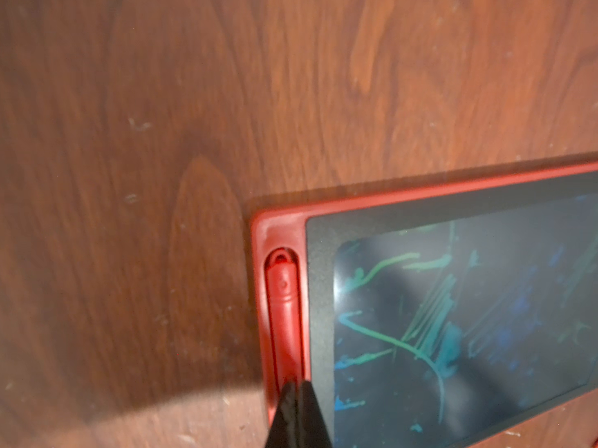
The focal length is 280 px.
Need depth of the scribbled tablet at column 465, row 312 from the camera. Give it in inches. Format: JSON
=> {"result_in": 4}
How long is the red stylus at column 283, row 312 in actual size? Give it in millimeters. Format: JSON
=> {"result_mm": 42}
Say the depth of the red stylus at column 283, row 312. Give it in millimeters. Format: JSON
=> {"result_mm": 81}
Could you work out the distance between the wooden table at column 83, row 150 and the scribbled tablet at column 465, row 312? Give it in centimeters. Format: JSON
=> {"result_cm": 13}
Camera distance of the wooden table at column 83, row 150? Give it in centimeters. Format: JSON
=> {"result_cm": 6}
